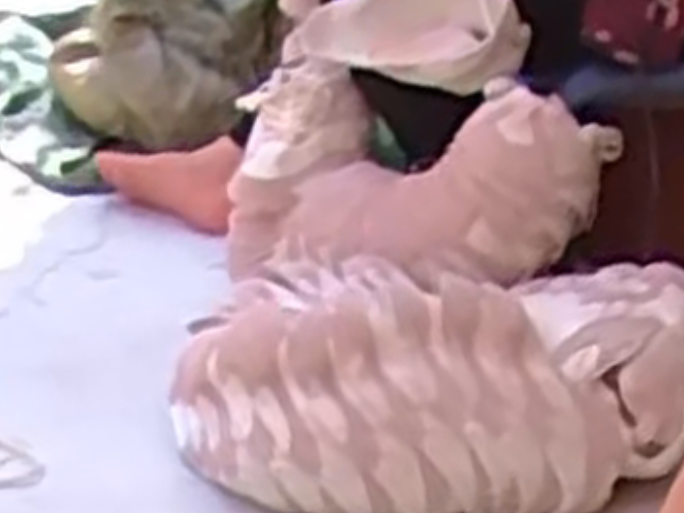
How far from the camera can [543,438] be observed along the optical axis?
1266 mm

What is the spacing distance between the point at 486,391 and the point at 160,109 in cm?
108.4

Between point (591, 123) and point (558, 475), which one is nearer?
point (558, 475)

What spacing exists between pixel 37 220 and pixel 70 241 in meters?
0.103

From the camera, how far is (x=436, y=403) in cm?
124.4

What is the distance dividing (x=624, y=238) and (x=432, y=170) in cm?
21.7

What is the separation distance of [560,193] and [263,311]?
0.343 m

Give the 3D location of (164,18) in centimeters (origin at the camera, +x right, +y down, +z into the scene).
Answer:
(-26.1, -34.9, 226.2)

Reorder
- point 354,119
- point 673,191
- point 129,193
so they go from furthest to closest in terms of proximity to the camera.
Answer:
point 129,193, point 354,119, point 673,191

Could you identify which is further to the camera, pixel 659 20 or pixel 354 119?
pixel 354 119

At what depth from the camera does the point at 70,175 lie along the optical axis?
2187mm

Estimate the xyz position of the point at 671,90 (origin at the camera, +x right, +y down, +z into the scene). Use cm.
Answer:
(34.3, -17.3, 160.8)

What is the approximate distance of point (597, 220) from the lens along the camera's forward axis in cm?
159.0

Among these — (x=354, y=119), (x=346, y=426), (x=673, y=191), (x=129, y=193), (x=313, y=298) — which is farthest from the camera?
(x=129, y=193)

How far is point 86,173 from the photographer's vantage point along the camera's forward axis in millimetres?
2181

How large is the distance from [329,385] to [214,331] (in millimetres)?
190

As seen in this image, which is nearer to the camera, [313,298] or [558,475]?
[558,475]

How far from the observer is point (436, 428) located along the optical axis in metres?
1.244

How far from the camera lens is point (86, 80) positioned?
87.35 inches

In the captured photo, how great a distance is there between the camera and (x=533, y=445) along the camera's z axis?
4.140 feet

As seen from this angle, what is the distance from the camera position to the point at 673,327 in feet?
4.489

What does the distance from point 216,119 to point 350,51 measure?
23.98 inches

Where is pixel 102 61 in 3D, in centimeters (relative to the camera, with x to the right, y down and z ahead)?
(-34.9, -28.4, 223.6)
